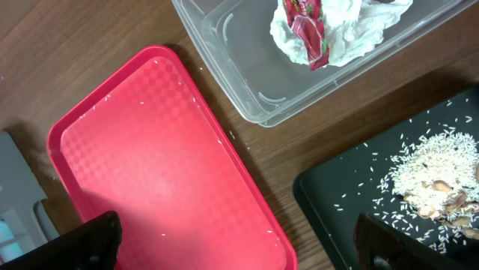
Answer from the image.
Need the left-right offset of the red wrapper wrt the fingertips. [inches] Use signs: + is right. 3.2
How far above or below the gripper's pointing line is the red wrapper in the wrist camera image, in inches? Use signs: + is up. 3.2
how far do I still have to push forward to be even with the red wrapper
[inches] 10.2
